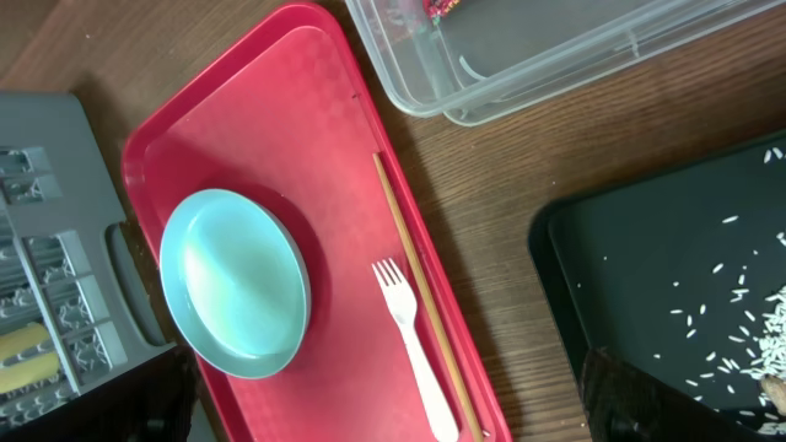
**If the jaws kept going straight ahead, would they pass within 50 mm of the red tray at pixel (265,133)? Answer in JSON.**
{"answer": false}

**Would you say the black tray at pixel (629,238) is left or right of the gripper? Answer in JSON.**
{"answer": "right"}

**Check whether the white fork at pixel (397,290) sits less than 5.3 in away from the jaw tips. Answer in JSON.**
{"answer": false}

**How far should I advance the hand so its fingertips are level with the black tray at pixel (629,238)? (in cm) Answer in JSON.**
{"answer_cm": 14.8}

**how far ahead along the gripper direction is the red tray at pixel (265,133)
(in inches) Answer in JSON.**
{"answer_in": 11.0}

